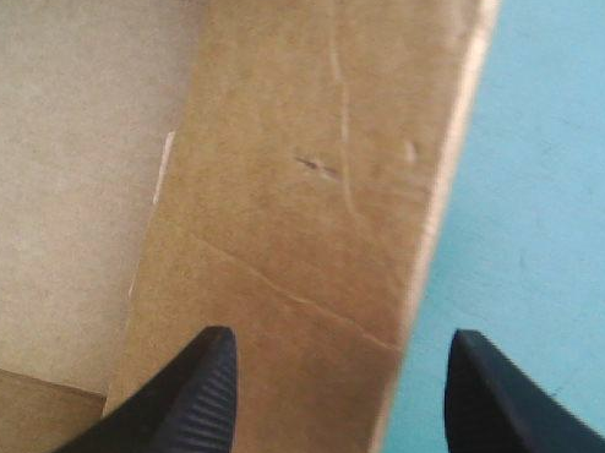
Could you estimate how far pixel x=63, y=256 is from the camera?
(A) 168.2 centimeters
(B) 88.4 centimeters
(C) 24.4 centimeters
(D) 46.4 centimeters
C
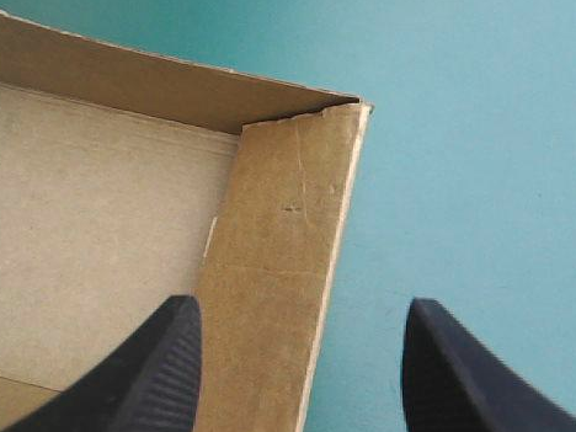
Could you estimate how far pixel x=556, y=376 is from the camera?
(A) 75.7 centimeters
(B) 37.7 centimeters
B
